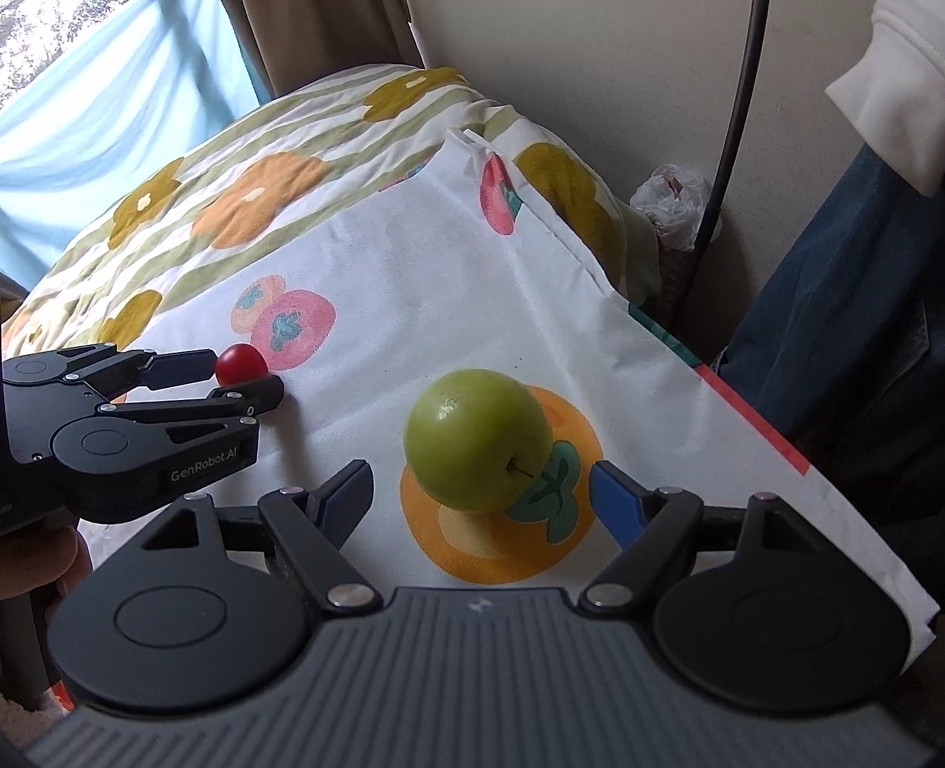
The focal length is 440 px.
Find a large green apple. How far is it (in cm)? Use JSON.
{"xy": [477, 436], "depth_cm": 13.0}
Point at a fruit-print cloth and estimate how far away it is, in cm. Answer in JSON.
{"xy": [454, 267], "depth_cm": 25.4}
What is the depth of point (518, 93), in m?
0.897
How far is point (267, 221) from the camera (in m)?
0.649
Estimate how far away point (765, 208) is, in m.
0.534
